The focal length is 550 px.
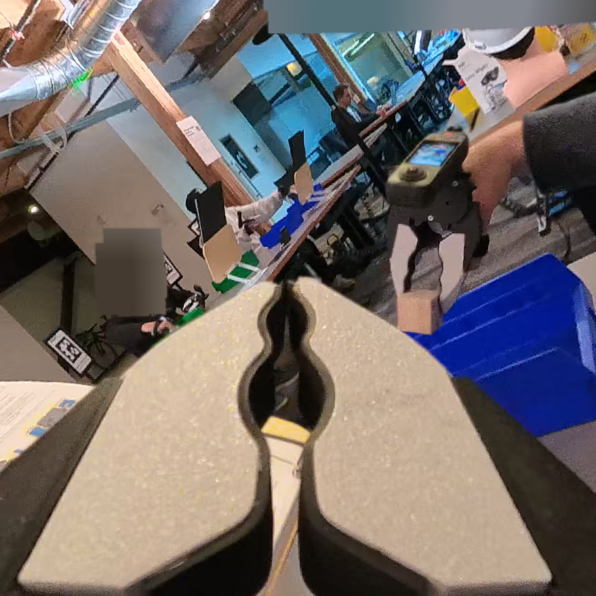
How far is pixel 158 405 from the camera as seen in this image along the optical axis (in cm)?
8.7

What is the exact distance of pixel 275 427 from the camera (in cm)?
54.2

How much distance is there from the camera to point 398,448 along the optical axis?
0.079m

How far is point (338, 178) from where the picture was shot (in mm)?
4625

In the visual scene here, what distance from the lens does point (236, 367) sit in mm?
96

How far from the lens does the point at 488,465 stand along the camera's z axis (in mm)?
77

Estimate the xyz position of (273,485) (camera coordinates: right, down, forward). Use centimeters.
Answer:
(-2.2, 16.7, 46.7)

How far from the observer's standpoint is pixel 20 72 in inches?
161.15

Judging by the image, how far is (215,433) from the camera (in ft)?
0.267

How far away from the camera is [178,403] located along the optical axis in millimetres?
87
